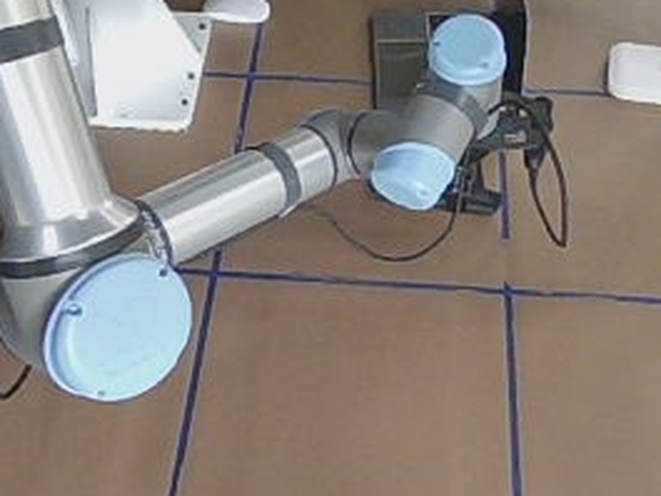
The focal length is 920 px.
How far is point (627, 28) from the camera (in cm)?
156.3
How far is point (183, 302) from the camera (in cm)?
71.2
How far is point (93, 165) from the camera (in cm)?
68.1
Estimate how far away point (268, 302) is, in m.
1.228
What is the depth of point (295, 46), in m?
1.528
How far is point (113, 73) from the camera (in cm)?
140.0
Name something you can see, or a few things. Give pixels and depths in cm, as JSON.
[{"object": "grey laptop", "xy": [400, 43], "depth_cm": 150.9}, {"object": "white computer mouse", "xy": [230, 6], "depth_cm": 155.3}]
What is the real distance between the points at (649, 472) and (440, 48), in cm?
55.4
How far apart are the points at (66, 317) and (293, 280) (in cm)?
61.2
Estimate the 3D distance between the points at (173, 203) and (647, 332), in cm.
65.9
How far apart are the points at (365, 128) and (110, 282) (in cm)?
40.0
